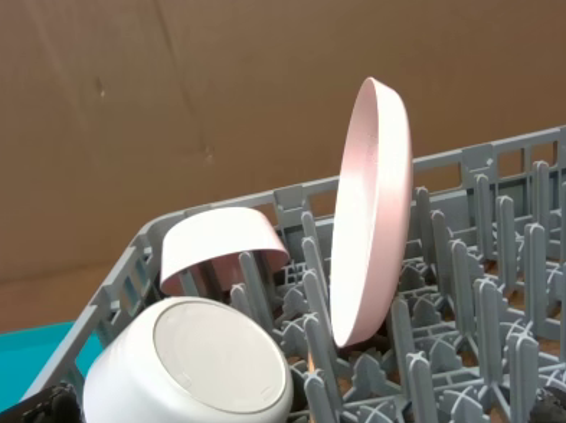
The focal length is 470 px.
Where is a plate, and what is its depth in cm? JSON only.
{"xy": [360, 212], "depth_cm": 37.8}
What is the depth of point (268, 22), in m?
0.539
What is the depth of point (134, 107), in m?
0.584
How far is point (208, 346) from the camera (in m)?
0.264
